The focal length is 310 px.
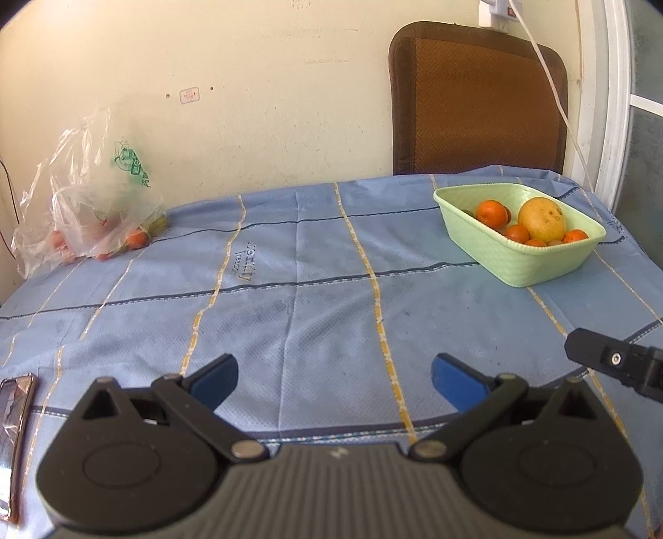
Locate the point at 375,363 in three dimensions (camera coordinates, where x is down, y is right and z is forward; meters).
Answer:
(0.055, 0.026, 0.215)

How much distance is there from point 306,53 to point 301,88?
2.40 inches

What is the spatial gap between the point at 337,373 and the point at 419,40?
1.536ft

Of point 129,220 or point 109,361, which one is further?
point 129,220

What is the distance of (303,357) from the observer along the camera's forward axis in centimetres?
22.4

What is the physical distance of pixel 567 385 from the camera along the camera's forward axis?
0.227 ft

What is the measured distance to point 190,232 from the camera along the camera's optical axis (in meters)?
0.434

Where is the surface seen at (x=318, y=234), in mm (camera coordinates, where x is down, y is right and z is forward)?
(-64, -26, 388)

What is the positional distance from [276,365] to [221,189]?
38.8 cm

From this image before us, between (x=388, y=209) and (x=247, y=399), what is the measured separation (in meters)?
0.353

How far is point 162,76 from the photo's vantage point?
35.6cm

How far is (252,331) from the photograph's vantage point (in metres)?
0.249

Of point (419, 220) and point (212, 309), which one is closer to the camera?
point (212, 309)

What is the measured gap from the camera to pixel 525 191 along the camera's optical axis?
0.371 meters

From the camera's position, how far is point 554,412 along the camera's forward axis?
0.061m

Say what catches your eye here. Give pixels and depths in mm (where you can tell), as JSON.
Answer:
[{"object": "blue cloth", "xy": [314, 299], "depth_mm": 277}, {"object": "big yellow fruit", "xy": [541, 220], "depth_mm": 286}, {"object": "phone", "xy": [17, 435]}, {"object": "brown chair", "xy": [476, 99], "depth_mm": 413}, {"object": "clear bag", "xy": [89, 207]}, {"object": "green basket", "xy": [509, 259], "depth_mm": 249}]

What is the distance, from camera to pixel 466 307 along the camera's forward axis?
253 millimetres

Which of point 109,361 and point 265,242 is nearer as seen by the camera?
point 109,361
